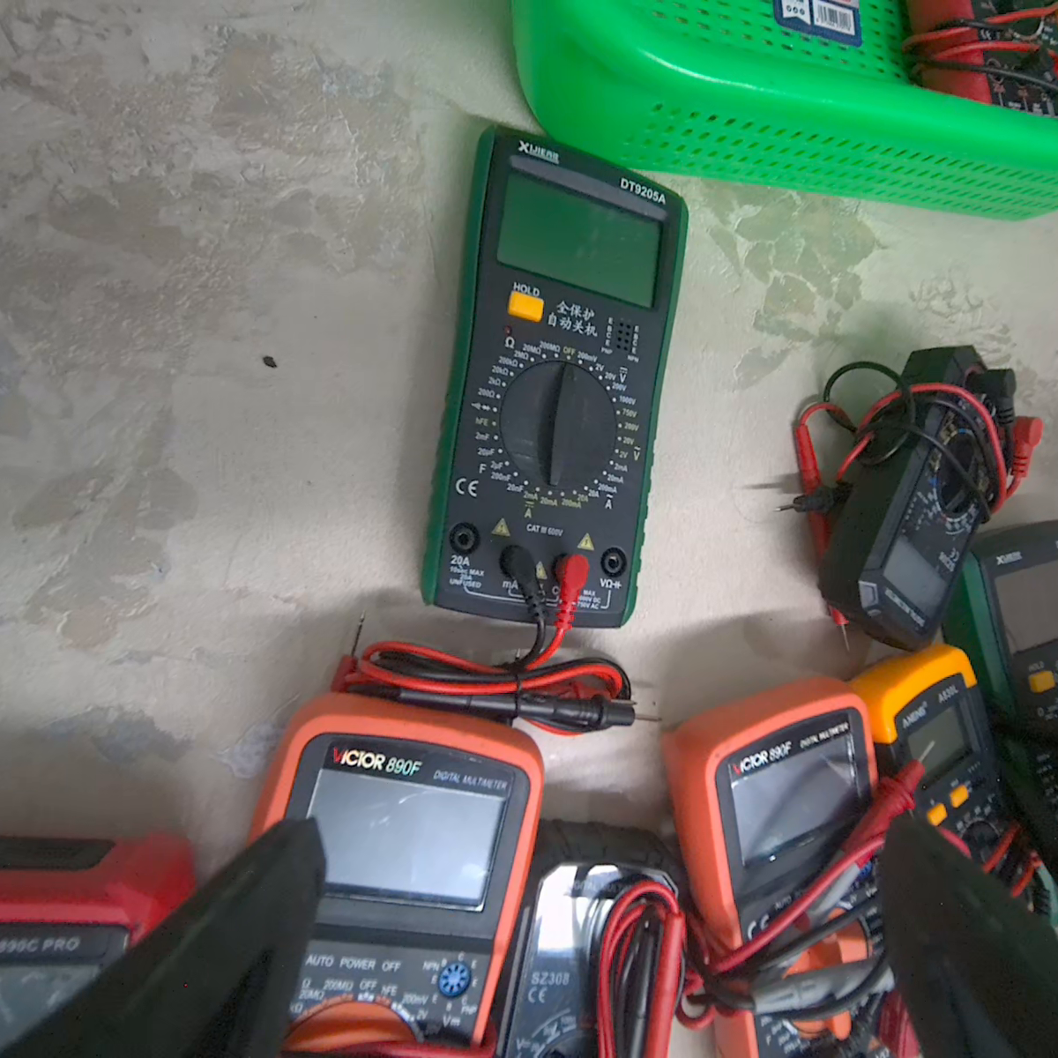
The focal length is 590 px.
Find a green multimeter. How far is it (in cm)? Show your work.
Pixel: (576, 233)
Edges: (521, 620), (587, 155)
Apparent span = √((587 − 521)² + (620 − 155)²) = 470 px
Real span ≈ 16.3 cm
Depth = focal length × real span / apparent span = 590 × 16.3 / 470 = 20.5 cm
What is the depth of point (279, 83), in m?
0.21
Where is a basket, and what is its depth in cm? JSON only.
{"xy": [675, 85], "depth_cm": 16.2}
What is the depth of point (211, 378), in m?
0.20
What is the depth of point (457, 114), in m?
0.23
